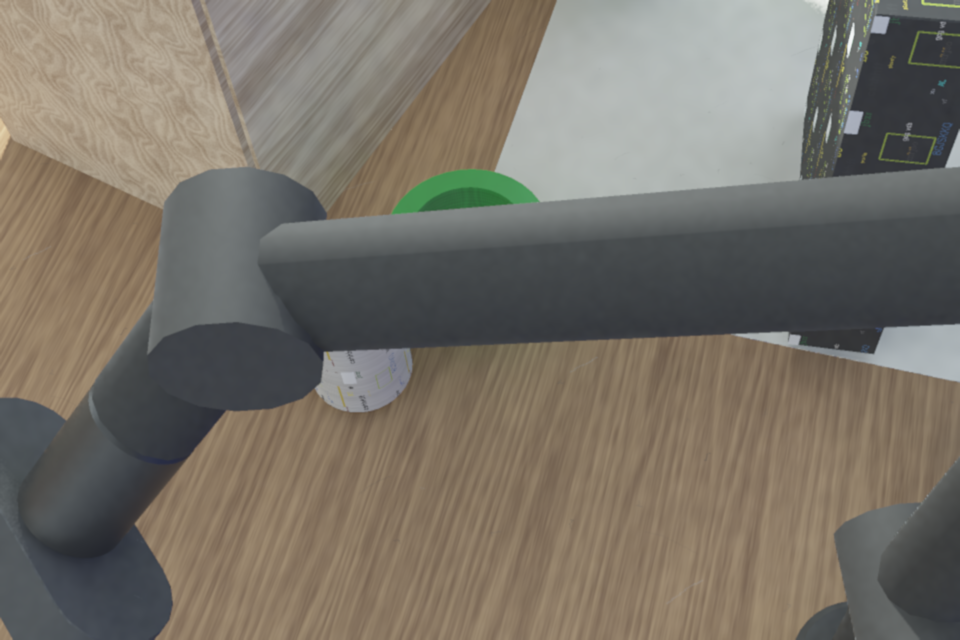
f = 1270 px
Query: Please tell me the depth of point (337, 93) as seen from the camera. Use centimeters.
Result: The camera sees point (337, 93) at a depth of 84.8 centimeters.
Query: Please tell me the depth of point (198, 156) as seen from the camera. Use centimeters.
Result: The camera sees point (198, 156) at a depth of 81.7 centimeters.
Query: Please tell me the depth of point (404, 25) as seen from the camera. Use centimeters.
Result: The camera sees point (404, 25) at a depth of 89.4 centimeters.
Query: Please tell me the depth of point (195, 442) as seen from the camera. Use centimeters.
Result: The camera sees point (195, 442) at a depth of 48.0 centimeters.
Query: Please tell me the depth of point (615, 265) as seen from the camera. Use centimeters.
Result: The camera sees point (615, 265) at a depth of 38.4 centimeters.
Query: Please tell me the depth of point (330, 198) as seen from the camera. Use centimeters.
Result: The camera sees point (330, 198) at a depth of 90.0 centimeters.
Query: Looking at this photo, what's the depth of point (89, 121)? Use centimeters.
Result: Point (89, 121) sits 86.2 centimeters from the camera.
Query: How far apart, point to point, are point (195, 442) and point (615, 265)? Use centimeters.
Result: Point (195, 442) and point (615, 265) sit about 18.8 centimeters from each other.
